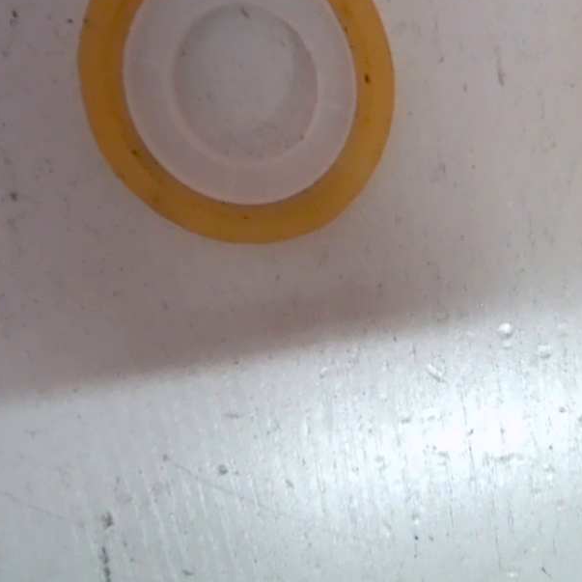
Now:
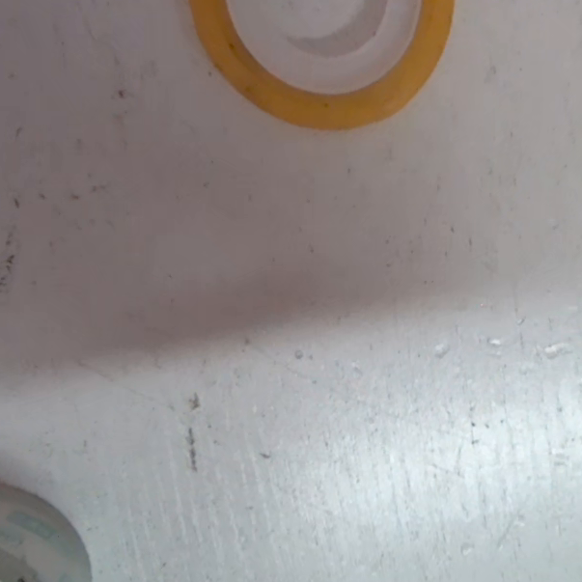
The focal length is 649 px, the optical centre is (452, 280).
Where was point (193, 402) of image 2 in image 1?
[106, 521]
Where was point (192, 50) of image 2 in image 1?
[95, 148]
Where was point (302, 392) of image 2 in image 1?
[227, 508]
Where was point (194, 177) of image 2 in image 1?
[101, 285]
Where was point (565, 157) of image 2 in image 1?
[521, 261]
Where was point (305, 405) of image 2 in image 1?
[231, 522]
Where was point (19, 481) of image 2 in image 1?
out of view
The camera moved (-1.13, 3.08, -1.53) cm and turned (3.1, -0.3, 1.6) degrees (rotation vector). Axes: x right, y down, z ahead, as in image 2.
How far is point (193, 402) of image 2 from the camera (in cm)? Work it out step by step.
Match in image 1: (106, 521)
Lens distortion: small, but non-square pixels can throw off triangulation
Depth by eye: about 15.1 cm
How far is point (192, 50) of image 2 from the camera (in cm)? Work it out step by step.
Match in image 1: (95, 148)
Lens distortion: small, but non-square pixels can throw off triangulation
Depth by eye: about 13.7 cm
